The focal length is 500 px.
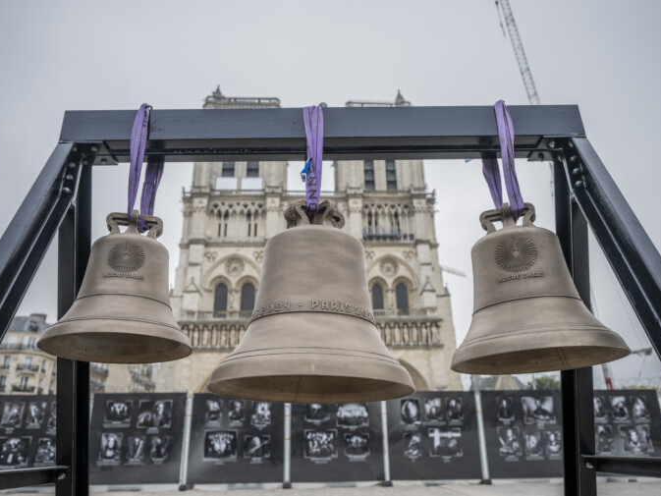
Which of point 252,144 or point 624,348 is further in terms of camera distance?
point 252,144

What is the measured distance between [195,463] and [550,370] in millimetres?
7161

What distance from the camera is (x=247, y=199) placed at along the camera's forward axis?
32.6 meters

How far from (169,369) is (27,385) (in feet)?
71.2

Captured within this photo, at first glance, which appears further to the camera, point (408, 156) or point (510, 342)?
point (408, 156)

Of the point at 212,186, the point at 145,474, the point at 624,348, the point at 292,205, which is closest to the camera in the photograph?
the point at 624,348

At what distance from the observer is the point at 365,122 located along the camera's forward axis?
2514 millimetres

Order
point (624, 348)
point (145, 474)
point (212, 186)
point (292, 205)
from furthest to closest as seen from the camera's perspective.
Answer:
point (212, 186), point (145, 474), point (292, 205), point (624, 348)

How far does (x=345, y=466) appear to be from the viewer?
26.7ft

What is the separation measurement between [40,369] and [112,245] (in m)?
49.0

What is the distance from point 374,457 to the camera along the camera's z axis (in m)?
8.23

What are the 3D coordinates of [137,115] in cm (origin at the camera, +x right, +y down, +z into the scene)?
(-95, -65, 245)

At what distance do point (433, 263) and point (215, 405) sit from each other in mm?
25027

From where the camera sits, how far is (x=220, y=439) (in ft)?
27.2

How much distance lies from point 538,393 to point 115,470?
728 cm

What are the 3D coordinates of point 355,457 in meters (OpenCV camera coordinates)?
(0.40, 3.43, 8.22)

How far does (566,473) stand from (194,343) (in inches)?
1091

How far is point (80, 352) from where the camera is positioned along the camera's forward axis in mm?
2341

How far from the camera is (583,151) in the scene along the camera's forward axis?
2345 millimetres

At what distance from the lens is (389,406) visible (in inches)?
341

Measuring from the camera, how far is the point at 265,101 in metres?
36.3

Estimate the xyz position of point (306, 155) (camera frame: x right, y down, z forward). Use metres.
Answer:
(-0.12, -0.45, 2.44)
